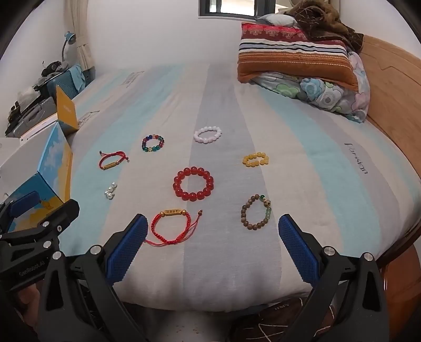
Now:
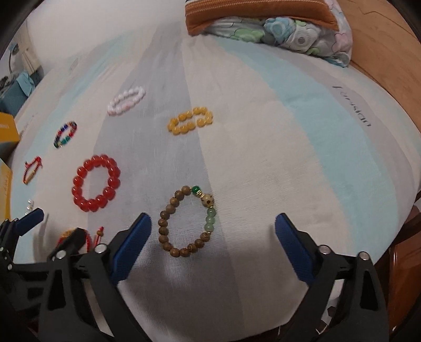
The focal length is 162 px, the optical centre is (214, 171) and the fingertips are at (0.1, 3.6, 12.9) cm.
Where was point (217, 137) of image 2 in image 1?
[271, 172]
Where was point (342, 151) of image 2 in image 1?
[340, 188]
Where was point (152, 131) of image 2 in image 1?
[232, 161]
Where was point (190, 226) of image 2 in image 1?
[257, 215]
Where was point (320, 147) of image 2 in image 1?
[327, 184]
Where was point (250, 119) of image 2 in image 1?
[288, 164]
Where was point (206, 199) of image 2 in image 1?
[267, 202]
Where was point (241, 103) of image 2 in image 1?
[283, 153]
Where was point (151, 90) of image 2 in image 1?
[224, 130]
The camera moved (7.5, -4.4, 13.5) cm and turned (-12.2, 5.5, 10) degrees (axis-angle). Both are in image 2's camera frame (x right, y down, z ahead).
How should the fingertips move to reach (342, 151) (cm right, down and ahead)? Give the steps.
Match in image 1: (340, 188)
Lens distortion: too large to triangulate
Depth ≈ 18.0 cm
Right of the camera ≈ 18.4 cm
Down from the camera ≈ -2.8 cm
Offset = (right, down, depth) − fingertips = (18.4, -2.8, 18.0) − (0.1, 3.6, 12.9) = (18.3, -6.4, 5.1) cm
If I closed now, would that point be between the fingertips? no
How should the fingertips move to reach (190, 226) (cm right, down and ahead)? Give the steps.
Match in image 1: (257, 215)
Lens distortion: too large to triangulate
Depth ≈ 13.9 cm
Right of the camera ≈ -2.2 cm
Down from the camera ≈ 5.0 cm
Offset = (right, down, depth) − fingertips = (-2.2, 5.0, 13.9) − (0.1, 3.6, 12.9) = (-2.3, 1.4, 1.0) cm
If I closed now, would that point be between the fingertips? maybe
